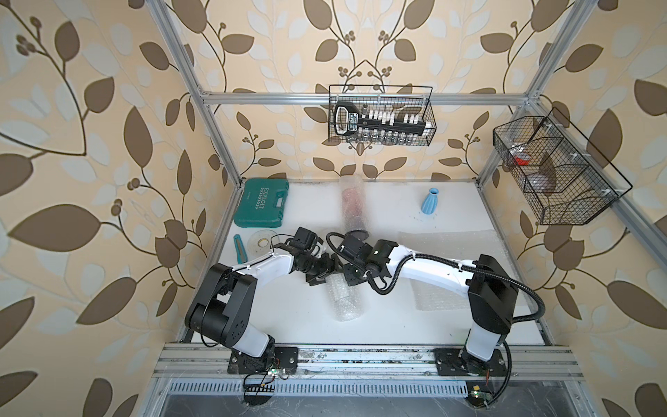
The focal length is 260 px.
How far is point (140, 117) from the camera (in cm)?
69.3
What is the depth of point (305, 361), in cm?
76.3
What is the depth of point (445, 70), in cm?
86.7
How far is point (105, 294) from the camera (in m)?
0.585
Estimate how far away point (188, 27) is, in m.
0.785
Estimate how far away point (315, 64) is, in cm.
84.8
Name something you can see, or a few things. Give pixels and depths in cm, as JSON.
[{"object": "aluminium frame rail base", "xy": [328, 381], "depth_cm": 72.6}, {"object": "black socket tool set", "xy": [377, 125], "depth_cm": 84.6}, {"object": "green plastic tool case", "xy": [261, 202], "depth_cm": 108.3}, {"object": "red item in basket", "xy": [516, 160], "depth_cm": 82.7}, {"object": "bubble wrapped red vase", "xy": [353, 191], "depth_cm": 105.9}]
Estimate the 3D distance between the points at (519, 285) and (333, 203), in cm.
80.1
